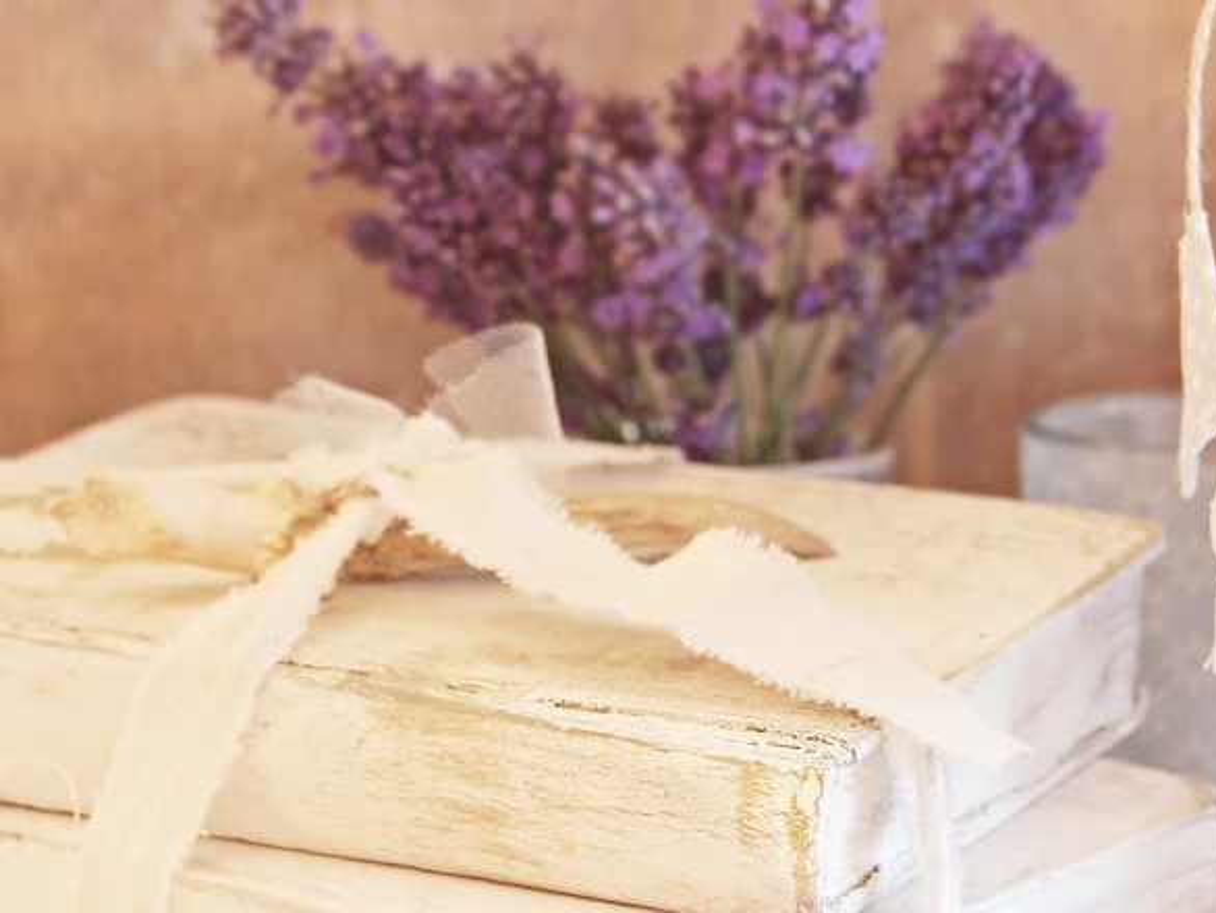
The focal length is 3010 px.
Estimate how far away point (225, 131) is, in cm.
55.3
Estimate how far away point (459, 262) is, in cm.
47.8
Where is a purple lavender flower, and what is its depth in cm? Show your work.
Location: (976, 177)
Edge pixels: (901, 303), (1048, 65)
Apparent span = √((1048 - 901)² + (303 - 65)²) = 280 px
Physical span ≈ 4.5 cm
Depth = focal length · physical span / apparent span = 3010 · 4.5 / 280 = 48.4 cm
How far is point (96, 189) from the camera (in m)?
0.55
